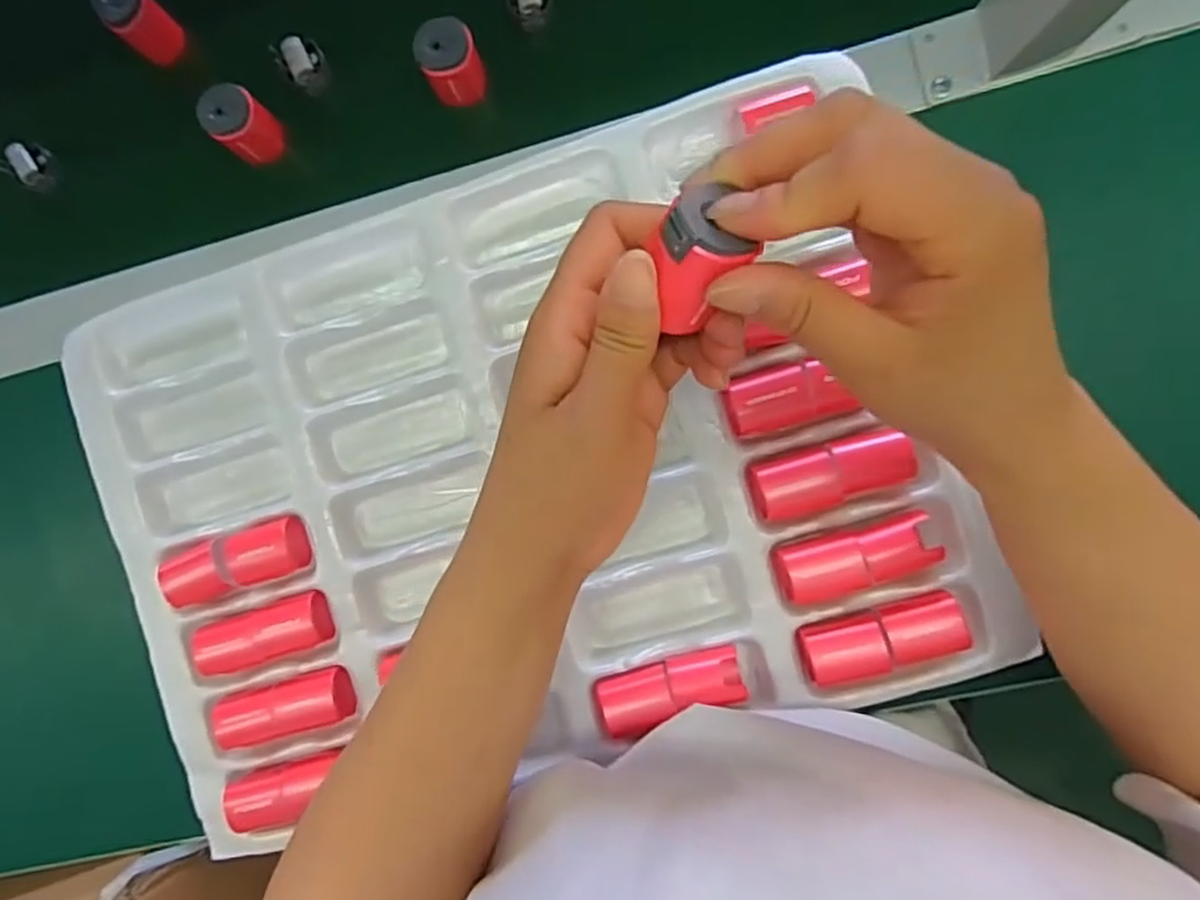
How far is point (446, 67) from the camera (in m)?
0.369
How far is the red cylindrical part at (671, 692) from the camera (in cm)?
36.6
